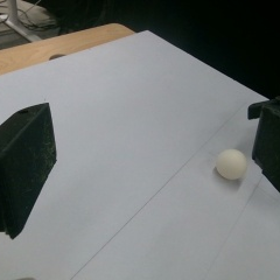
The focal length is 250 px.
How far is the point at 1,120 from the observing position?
1.076 feet

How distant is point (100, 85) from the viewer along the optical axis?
432 mm

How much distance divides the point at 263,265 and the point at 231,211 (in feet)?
0.213

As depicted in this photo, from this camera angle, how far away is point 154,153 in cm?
35.1

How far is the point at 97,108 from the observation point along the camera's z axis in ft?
1.278

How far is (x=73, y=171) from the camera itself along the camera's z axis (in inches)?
11.80

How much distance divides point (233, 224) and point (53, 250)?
203 mm

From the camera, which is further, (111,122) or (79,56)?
(79,56)

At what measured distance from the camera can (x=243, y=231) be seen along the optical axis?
296 mm

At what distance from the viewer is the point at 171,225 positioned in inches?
11.01

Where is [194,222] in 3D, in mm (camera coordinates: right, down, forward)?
(62, 94, 290)

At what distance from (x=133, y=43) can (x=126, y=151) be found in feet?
1.092

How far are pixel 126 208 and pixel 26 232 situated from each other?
0.103m

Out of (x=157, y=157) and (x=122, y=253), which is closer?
(x=122, y=253)

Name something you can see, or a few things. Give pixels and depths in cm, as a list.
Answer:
- ball (231, 163): 32.4 cm

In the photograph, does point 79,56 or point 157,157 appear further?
point 79,56

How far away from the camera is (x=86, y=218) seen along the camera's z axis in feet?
0.862

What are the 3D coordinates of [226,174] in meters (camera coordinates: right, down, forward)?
(0.113, 0.045, 0.331)
